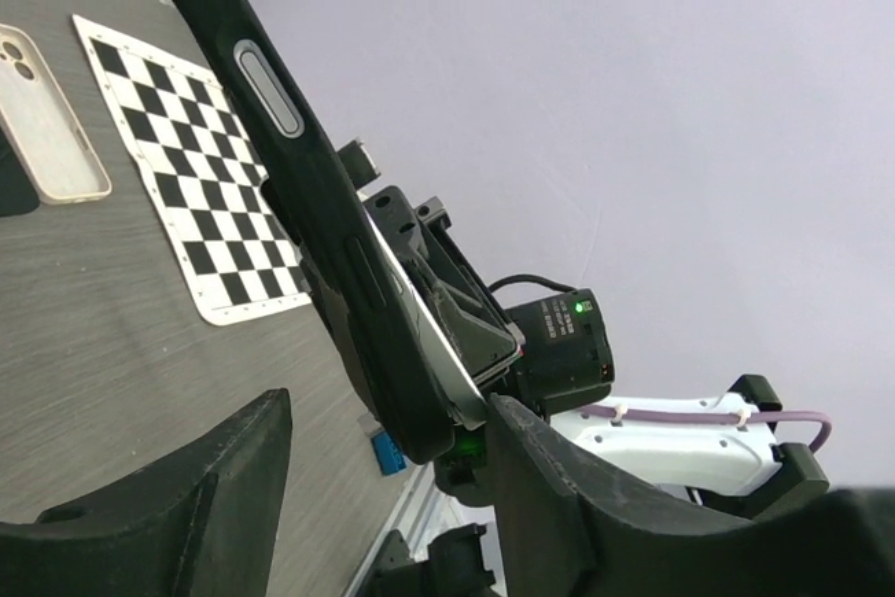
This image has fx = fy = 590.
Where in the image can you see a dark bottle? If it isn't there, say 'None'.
None

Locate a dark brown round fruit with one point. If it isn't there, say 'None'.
None

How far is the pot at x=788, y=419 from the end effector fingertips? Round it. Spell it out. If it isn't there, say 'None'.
None

